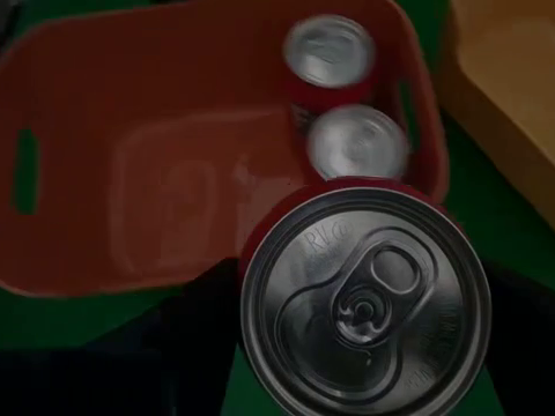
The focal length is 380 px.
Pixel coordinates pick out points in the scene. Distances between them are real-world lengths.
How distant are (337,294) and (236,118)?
300 millimetres

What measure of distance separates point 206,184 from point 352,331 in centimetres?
28.1

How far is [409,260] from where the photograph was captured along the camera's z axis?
0.083 meters

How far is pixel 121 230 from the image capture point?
13.32 inches

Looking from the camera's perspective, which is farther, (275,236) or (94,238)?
(94,238)

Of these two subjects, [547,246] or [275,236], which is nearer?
[275,236]

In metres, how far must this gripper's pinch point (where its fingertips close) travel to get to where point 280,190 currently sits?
0.234

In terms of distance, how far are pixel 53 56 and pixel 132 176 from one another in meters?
0.111

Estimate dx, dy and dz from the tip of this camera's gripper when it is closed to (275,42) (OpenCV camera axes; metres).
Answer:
(-0.021, -0.147, 0.183)

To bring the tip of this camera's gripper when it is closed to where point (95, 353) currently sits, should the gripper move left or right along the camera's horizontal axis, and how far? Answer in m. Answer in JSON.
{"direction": "left", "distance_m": 0.044}

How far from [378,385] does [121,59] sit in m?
0.302

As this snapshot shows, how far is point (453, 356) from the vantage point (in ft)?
0.256

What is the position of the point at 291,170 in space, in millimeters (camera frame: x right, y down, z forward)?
(14, -34, 342)

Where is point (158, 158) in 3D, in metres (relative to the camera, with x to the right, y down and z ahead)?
(-0.108, -0.045, 0.359)

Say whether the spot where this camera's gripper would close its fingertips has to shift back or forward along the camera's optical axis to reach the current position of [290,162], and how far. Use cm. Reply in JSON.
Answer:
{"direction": "forward", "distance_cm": 23.7}

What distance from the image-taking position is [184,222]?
336 millimetres

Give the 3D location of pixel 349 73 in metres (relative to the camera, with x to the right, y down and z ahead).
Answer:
(0.049, -0.091, 0.252)

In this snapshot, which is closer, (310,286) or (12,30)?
(310,286)

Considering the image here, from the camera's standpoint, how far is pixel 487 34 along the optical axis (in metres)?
0.367

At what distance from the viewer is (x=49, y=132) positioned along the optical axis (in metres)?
0.303

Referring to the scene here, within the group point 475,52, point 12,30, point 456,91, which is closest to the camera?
point 456,91

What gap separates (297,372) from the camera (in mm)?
81

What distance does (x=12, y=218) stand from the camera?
0.265 meters

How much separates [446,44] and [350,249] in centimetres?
27.2

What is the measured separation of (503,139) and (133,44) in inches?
11.46

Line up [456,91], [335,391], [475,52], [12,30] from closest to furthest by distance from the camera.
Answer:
[335,391] → [456,91] → [475,52] → [12,30]

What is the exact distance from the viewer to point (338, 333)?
82mm
